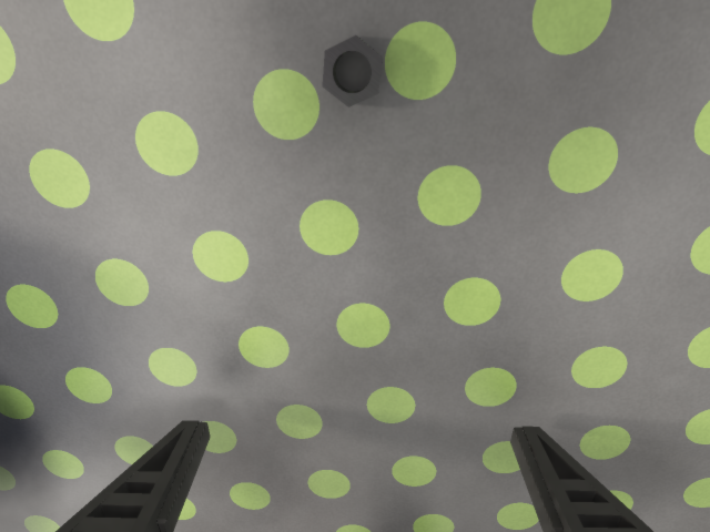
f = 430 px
Measure the nut seen at (332, 72) to the point at (518, 43), straight line. I need it in inches. Answer in JSON.
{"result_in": 1.3}

Measure the point at (159, 232) to the point at (560, 203), straight line. I need it in inches. Answer in JSON.
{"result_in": 3.3}

Measure the point at (685, 303) to the point at (137, 113), straight line. I need it in inches. Answer in JSON.
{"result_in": 4.7}

Measure the point at (485, 411) to the point at (71, 63), straight line. I need it in inches. Answer in JSON.
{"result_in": 4.6}

What's the depth to the point at (71, 63), in inches? Answer in JSON.
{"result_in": 3.1}

Can you tell how far the point at (518, 43) is from the camera, in inches? Answer in JSON.
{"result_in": 2.9}

Check whether the point at (685, 303) lies at a greater depth than the nut seen at (332, 72). Answer in JSON.
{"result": true}

